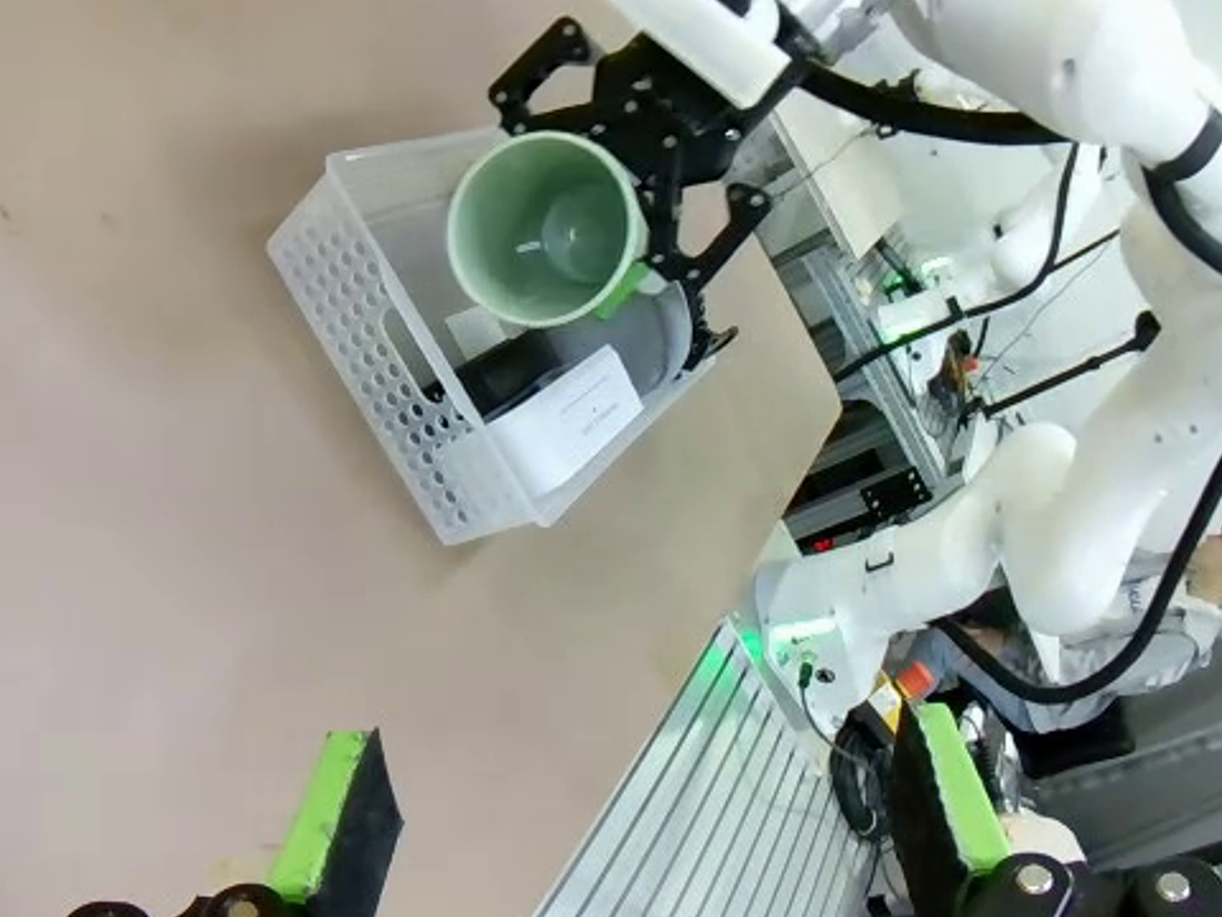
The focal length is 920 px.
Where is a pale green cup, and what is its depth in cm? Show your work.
Location: (546, 227)
Endpoints: (519, 136), (567, 318)
Size in pixels = √((567 − 519)² + (318 − 136)²) = 188 px
Actual size ≈ 9.0 cm
Depth = focal length × actual size ÷ size in pixels = 920 × 9.0 ÷ 188 = 44.0 cm
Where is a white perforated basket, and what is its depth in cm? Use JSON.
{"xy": [357, 253], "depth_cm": 43.7}
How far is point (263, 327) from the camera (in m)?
0.453
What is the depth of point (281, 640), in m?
0.396
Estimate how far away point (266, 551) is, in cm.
40.8
